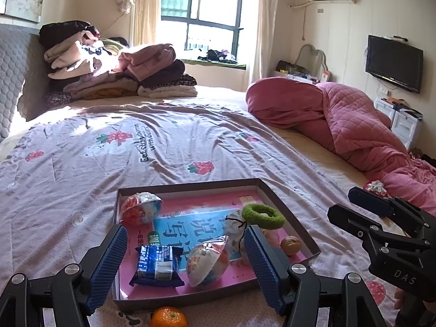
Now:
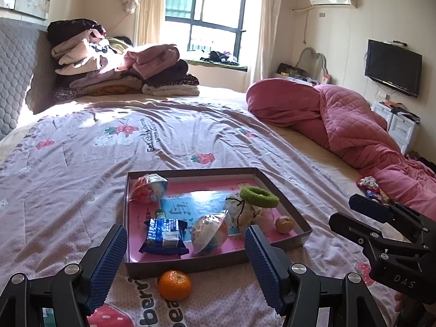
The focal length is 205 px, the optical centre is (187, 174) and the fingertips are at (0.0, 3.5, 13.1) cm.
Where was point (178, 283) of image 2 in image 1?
[172, 323]
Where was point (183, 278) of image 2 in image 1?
[177, 317]
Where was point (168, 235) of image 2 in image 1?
[161, 266]
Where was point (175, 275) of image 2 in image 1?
[169, 314]
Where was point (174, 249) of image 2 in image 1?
[167, 281]
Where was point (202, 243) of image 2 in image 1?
[199, 277]
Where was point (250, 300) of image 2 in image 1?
out of view
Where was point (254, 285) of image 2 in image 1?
[257, 318]
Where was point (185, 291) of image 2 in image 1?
out of view
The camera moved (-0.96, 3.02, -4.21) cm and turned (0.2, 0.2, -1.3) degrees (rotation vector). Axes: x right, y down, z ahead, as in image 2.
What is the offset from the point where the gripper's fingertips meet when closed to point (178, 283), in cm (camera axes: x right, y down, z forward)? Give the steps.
Same point in image 1: (172, 323)
Lens distortion: too large to triangulate
Estimated depth ≈ 21.6 cm
Right of the camera ≈ -1.1 cm
Down from the camera ≈ 12.8 cm
Offset = (right, down, depth) − fingertips = (-1.1, 12.8, 21.6) − (0.0, 3.5, 13.1) = (-1.1, 9.3, 8.5) cm
If I closed now, would that point be between the fingertips? no
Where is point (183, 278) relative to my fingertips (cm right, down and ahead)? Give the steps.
Same point in image 1: (177, 317)
Lens distortion: too large to triangulate
Estimated depth ≈ 22.5 cm
Right of the camera ≈ -0.5 cm
Down from the camera ≈ 12.7 cm
Offset = (right, down, depth) − fingertips = (-0.5, 12.7, 22.5) − (0.0, 3.5, 13.1) = (-0.5, 9.2, 9.4) cm
If I closed now, would that point be between the fingertips? no
